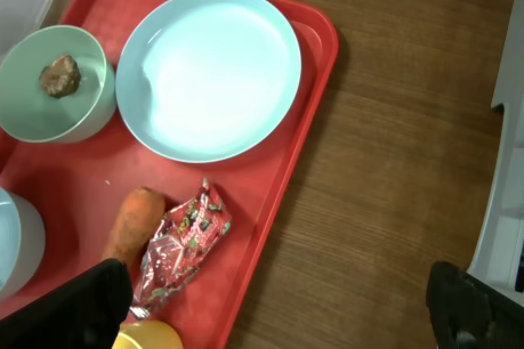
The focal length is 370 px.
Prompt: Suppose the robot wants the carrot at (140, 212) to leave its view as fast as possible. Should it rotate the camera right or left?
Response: right

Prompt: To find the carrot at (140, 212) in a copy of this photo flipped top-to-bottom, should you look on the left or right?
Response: left

